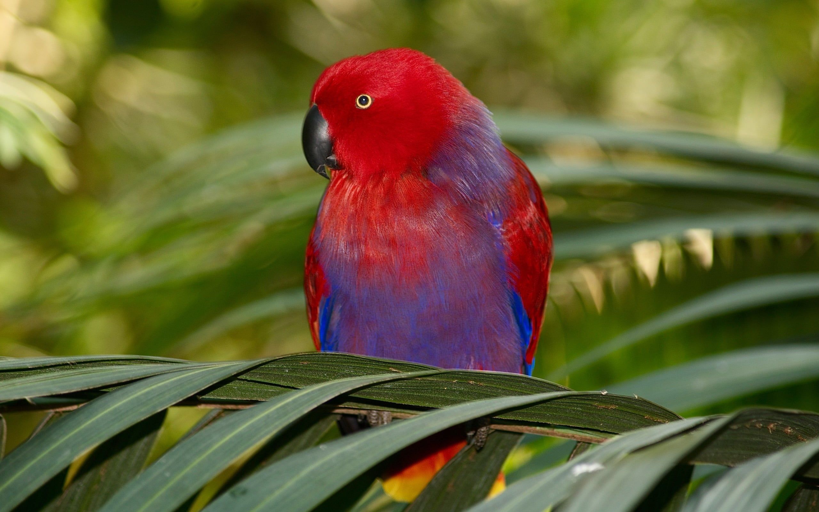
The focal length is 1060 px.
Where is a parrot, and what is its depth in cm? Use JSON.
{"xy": [419, 232], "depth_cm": 62.6}
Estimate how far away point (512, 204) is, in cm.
66.0
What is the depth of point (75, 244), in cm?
75.0
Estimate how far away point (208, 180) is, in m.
0.695
